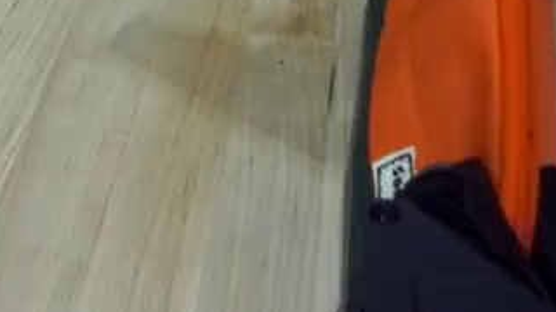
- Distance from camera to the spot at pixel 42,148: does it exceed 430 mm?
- no
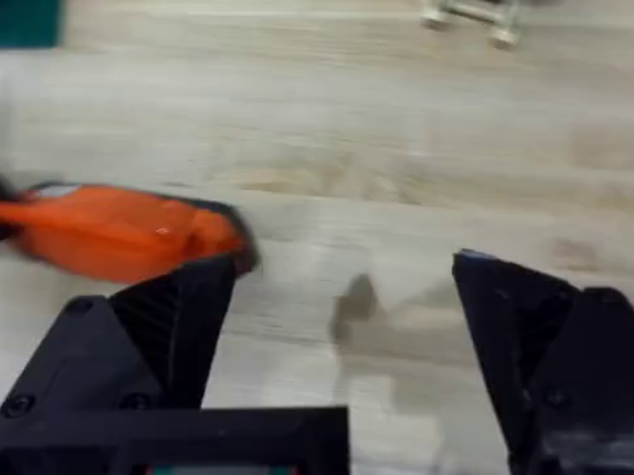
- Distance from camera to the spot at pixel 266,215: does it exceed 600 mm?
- no
